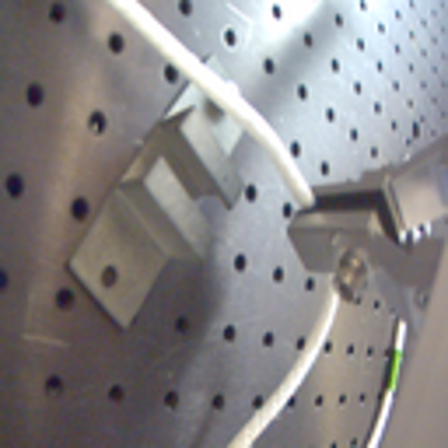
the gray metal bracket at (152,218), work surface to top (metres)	0.027
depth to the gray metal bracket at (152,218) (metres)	0.120
